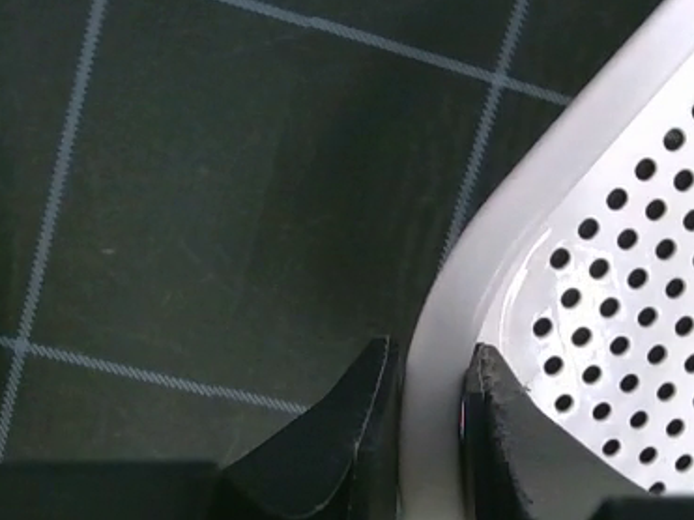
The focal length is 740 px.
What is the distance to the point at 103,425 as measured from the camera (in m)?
0.221

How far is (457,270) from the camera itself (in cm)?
13.2

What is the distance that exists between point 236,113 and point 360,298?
2.44 inches

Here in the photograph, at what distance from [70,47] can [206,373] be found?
9.6cm

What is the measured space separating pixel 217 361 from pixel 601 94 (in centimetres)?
13.6

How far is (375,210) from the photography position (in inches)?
8.28

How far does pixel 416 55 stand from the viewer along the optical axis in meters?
0.204

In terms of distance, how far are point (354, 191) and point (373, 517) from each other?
13.9 centimetres

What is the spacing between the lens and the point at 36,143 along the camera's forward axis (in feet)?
0.687

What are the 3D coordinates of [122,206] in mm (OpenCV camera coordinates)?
(-61, -15, 211)

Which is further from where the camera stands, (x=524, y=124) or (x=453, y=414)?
(x=524, y=124)

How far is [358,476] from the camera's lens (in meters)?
0.079

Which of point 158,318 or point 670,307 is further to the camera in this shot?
point 158,318

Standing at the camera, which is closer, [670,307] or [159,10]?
[670,307]

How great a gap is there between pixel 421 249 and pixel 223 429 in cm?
7.8

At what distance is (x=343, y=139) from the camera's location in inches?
8.17

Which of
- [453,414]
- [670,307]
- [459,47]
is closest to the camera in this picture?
[453,414]

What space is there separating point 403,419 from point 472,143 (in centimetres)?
10.4

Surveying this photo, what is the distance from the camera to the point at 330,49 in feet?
0.669

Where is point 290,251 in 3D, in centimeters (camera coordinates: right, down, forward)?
(-1.5, -0.2, 21.3)

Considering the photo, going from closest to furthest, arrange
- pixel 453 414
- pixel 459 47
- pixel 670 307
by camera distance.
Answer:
1. pixel 453 414
2. pixel 670 307
3. pixel 459 47

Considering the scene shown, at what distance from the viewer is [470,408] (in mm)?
107

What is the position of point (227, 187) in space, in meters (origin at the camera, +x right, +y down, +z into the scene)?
(-0.033, -0.020, 0.210)
